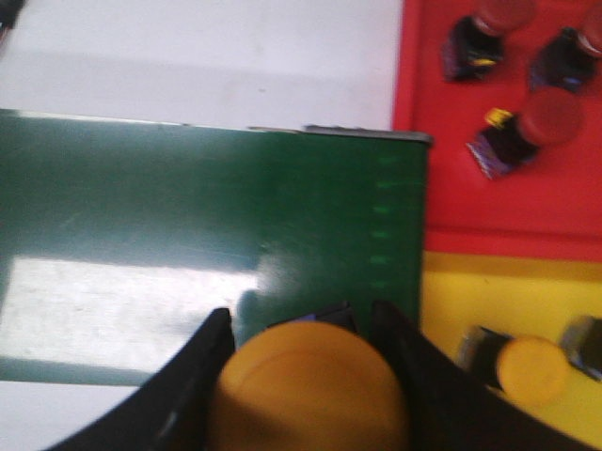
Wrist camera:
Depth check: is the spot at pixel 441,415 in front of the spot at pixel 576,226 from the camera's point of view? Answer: yes
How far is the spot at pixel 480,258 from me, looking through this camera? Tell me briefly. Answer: 31.7 centimeters or so.
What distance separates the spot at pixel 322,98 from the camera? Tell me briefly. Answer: 35.4 centimeters from the camera.
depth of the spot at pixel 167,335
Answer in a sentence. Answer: Its depth is about 25.0 centimeters.
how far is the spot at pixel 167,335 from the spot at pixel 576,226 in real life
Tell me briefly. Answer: About 29.3 centimeters apart.
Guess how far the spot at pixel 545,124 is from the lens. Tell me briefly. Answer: 27.3 centimeters, roughly.
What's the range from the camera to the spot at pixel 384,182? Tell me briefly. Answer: 27.0 centimeters or so.
